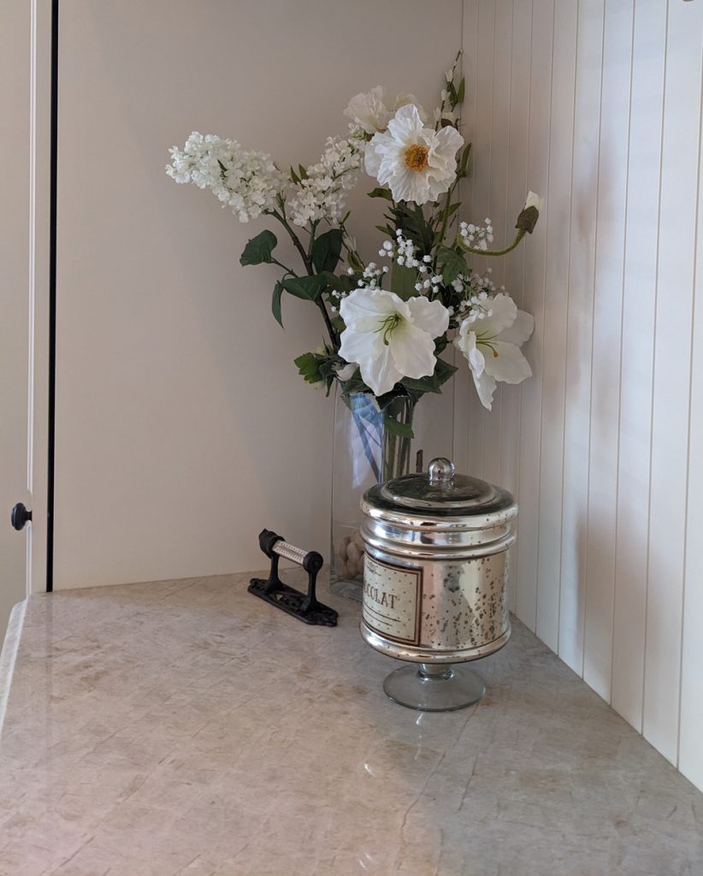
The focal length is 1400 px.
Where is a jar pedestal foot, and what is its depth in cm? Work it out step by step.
Pixel: (434, 687)
Endpoints: (383, 685), (485, 688)
Apparent size = sqrt((485 - 383)**2 + (688 - 685)**2) = 102 px
Physical size ~ 10.0 cm
Distance = focal length * physical size / apparent size = 1400 * 10.0 / 102 = 137.3 cm
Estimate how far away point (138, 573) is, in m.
1.662
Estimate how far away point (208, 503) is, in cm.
167.7
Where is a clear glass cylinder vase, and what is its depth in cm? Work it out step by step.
Pixel: (377, 464)
Endpoints: (330, 588), (409, 399)
Apparent size = sqrt((409 - 330)**2 + (588 - 399)**2) = 205 px
Physical size ~ 23.3 cm
Distance = focal length * physical size / apparent size = 1400 * 23.3 / 205 = 159.1 cm
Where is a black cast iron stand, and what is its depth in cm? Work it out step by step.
Pixel: (286, 591)
Endpoints: (261, 532), (323, 625)
Apparent size = sqrt((323 - 261)**2 + (625 - 532)**2) = 112 px
Physical size ~ 12.7 cm
Distance = focal length * physical size / apparent size = 1400 * 12.7 / 112 = 158.8 cm
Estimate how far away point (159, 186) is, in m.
1.601
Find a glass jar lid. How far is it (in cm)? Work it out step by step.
Pixel: (440, 494)
Endpoints: (368, 491), (511, 497)
Apparent size = sqrt((511 - 368)**2 + (497 - 491)**2) = 143 px
Physical size ~ 13.9 cm
Distance = focal length * physical size / apparent size = 1400 * 13.9 / 143 = 136.1 cm
